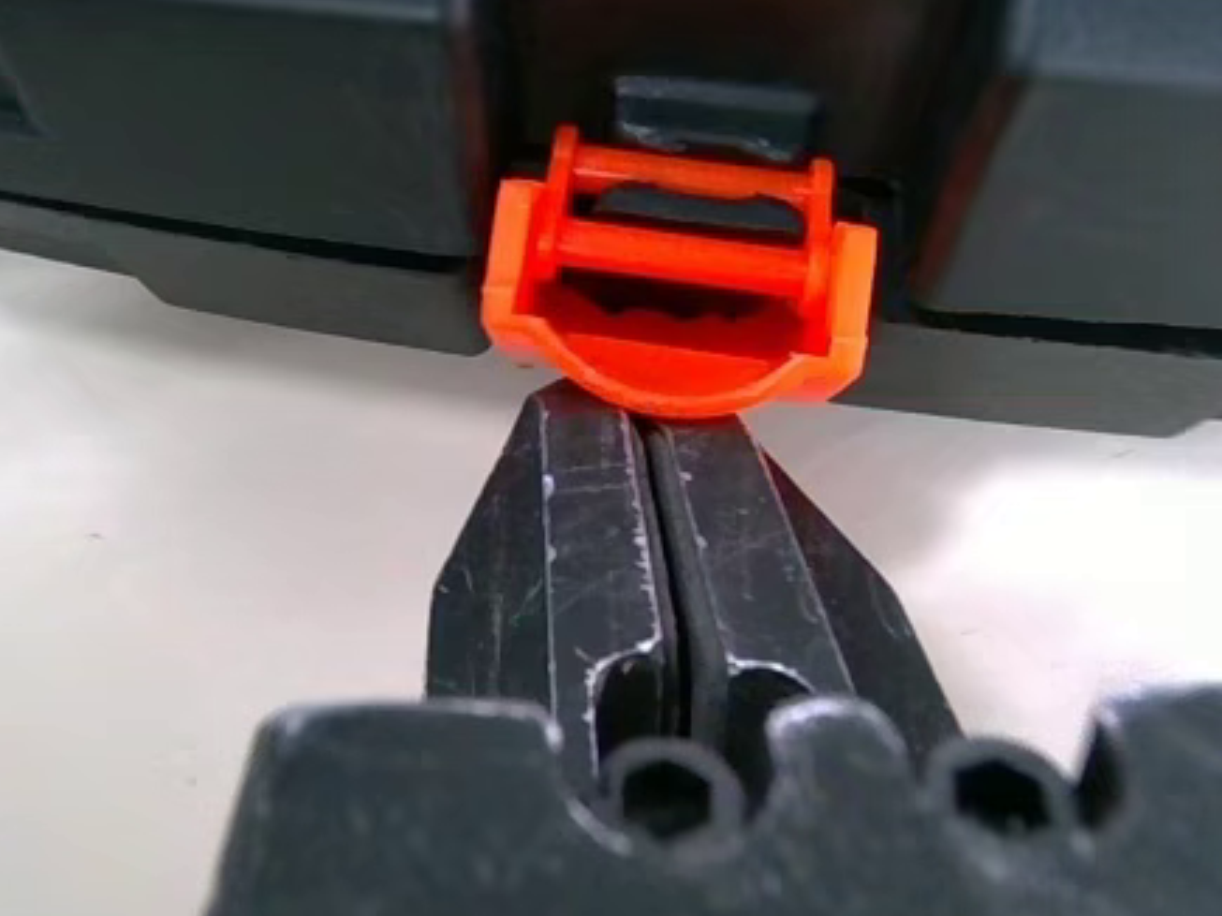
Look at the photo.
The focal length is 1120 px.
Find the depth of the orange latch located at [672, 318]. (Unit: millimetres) Around 83 millimetres.
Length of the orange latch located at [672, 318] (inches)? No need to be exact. Around 1 inch.
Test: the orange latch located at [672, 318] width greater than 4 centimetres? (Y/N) N.
